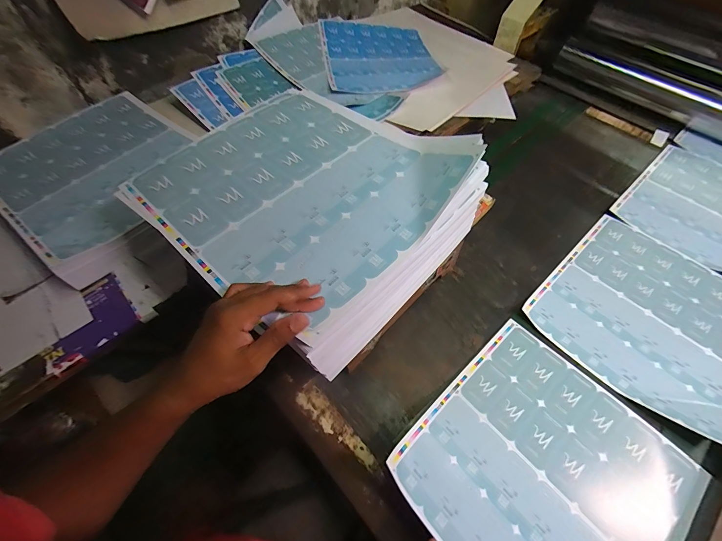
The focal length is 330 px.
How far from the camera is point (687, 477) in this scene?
50.9 cm

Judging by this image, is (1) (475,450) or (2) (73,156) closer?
(1) (475,450)

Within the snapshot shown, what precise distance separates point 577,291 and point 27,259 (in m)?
1.085

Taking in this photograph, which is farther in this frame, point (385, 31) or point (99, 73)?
point (385, 31)

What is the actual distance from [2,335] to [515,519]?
2.774ft

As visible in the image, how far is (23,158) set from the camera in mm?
707

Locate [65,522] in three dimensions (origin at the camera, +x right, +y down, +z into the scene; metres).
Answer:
(-0.264, 0.225, 0.295)

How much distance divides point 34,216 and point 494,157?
1021 mm

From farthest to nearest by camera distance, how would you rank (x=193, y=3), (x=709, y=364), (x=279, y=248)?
1. (x=193, y=3)
2. (x=709, y=364)
3. (x=279, y=248)

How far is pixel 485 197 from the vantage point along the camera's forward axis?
65.9 cm

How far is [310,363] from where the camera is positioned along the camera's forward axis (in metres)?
0.388

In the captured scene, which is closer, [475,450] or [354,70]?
[475,450]

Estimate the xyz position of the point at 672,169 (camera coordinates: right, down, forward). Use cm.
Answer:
(84.6, -27.5, 89.6)

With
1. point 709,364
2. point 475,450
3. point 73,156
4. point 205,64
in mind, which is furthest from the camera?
point 205,64

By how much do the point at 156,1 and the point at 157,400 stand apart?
0.886m

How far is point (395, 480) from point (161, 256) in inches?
21.50

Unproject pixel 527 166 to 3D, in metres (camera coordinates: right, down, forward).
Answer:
(0.442, -0.277, 0.876)

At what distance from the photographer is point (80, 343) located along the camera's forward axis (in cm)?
54.2

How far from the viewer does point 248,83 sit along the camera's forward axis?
0.904m

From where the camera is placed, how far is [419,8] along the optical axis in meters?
1.287

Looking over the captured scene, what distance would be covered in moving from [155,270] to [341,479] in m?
0.480

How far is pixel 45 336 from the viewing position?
0.544 metres

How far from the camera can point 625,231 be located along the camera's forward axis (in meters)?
0.775
